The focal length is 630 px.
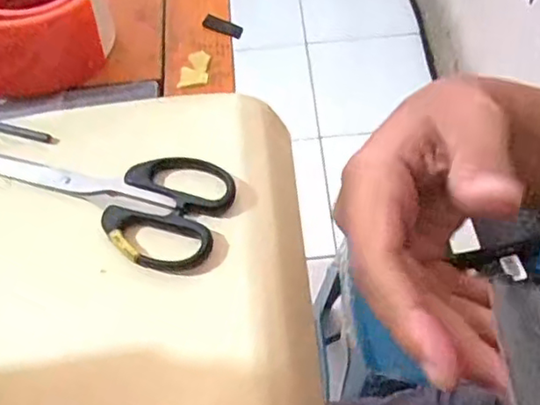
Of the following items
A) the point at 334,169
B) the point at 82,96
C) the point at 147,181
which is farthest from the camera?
the point at 334,169

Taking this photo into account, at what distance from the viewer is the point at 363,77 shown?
67.10 inches

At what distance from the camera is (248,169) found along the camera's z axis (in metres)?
0.405

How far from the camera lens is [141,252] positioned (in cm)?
37.2

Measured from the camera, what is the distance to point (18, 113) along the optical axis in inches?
17.24

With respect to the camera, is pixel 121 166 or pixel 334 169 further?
pixel 334 169

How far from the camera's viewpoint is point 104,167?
0.406m

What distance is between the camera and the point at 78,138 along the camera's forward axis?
421 millimetres

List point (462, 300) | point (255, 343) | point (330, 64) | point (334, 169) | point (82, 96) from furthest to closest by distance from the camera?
point (330, 64)
point (334, 169)
point (82, 96)
point (255, 343)
point (462, 300)

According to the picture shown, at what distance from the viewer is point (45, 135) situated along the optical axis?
42.4 centimetres

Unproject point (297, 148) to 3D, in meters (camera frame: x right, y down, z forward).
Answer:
(0.064, -0.127, 1.473)

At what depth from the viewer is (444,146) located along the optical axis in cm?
26.7

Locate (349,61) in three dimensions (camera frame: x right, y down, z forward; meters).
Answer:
(0.212, -0.377, 1.685)

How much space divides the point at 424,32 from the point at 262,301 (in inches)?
55.67

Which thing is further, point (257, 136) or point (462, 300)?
point (257, 136)

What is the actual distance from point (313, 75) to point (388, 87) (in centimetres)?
20.8

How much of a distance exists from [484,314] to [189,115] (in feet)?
0.779

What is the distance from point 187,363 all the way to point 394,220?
0.155 meters

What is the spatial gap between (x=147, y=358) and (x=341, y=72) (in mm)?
1461

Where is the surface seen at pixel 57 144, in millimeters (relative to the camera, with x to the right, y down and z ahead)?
(-141, -38, 422)

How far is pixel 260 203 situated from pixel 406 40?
52.23 inches

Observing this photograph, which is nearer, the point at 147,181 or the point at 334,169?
the point at 147,181

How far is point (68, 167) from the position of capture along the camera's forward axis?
0.411 metres
